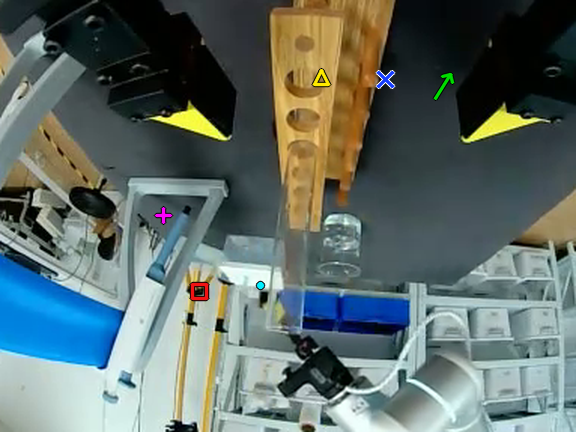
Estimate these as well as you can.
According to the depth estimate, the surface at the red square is 200.4 cm from the camera.
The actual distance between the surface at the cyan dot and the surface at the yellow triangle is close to 54.4 cm.
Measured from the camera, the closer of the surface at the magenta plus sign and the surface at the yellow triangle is the surface at the yellow triangle.
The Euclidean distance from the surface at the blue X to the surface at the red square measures 197.7 cm.
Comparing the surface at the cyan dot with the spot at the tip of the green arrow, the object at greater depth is the surface at the cyan dot.
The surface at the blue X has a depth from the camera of 24.6 cm.
